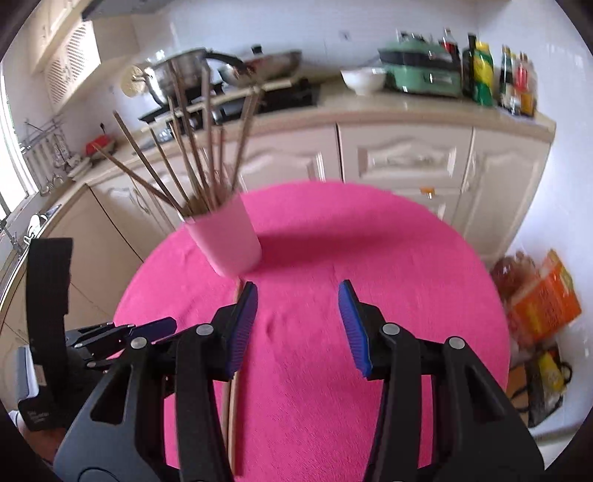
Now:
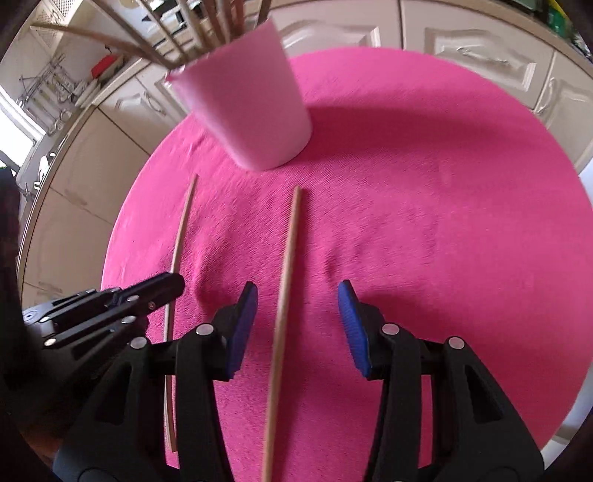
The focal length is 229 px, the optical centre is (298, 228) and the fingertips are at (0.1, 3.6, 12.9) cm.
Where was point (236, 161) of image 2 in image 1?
[216, 271]
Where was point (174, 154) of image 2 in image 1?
[170, 257]
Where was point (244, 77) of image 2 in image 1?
[223, 230]
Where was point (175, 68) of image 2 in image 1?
[186, 217]
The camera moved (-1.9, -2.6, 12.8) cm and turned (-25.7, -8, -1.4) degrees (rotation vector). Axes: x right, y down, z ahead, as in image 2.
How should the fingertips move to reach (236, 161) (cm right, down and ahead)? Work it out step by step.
Same point in image 1: (216, 271)
Lens distortion: too large to triangulate
Estimated depth ≈ 18.5 cm
Right of the camera ≈ -5.3 cm
Down from the camera ≈ -5.8 cm
From the fingertips = (right, down, depth) - fingertips = (-5.3, -5.8, 18.5) - (0.1, 3.6, 12.9) = (-5.4, -9.4, 5.6) cm
Between the fingers? no
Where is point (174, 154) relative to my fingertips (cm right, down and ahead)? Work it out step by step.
Same point in image 1: (170, 257)
Lens distortion: large, but it has little effect on this depth
With the camera's turn undone = (170, 257) rotated by (25.7, 8, 1.4) degrees = (205, 150)
Parallax in x = 205 - 174 = 31 px
Pixels from centre = 205 - 298 = -93 px
Depth = (focal length × move right - pixels from centre × move ahead) / parallax = (229 × (-1.9) - (-93) × 12.8) / 31 = (-435.1 - (-1190.4)) / 31 = 755.3 / 31 = 24.4 cm
Right of the camera ≈ -15.5 cm
Down from the camera ≈ -9.2 cm
From the fingertips = (right, down, depth) - fingertips = (-15.5, -9.2, 24.4) - (0.1, 3.6, 12.9) = (-15.6, -12.8, 11.5) cm
Between the fingers? no
